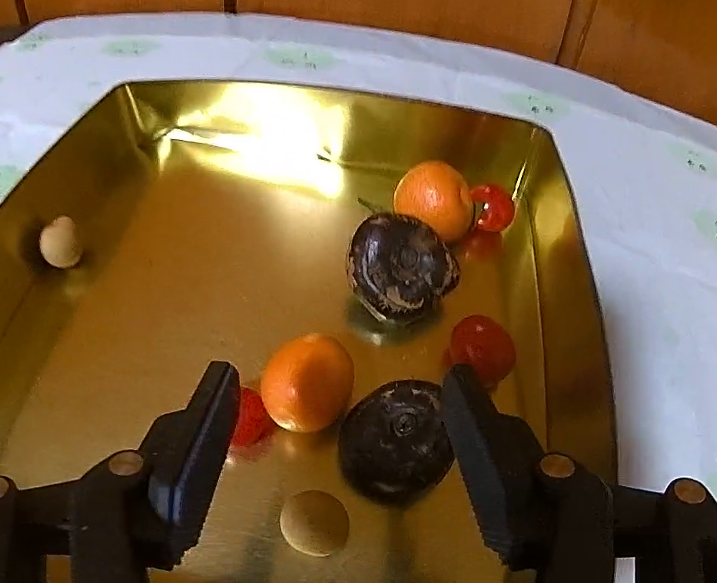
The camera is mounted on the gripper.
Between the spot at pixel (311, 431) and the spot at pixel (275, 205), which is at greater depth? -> spot at pixel (275, 205)
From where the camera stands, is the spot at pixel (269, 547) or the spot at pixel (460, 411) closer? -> spot at pixel (460, 411)
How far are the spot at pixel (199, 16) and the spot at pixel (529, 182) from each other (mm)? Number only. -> 411
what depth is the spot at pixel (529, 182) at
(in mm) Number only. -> 269
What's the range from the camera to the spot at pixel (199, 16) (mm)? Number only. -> 444
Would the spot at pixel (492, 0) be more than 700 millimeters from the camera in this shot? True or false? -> false
